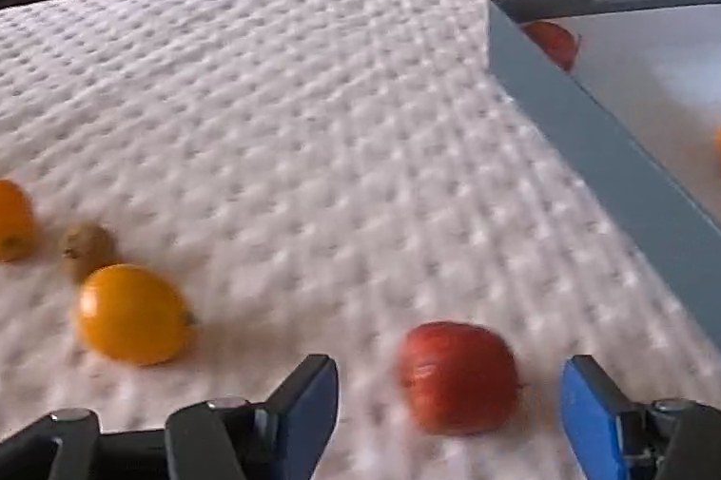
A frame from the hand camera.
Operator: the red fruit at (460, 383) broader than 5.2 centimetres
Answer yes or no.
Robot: no
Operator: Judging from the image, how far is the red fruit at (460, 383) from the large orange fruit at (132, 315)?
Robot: 10.3 centimetres
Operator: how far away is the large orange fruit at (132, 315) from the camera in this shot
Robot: 20.2 centimetres
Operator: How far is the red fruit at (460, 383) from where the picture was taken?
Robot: 18.4 centimetres
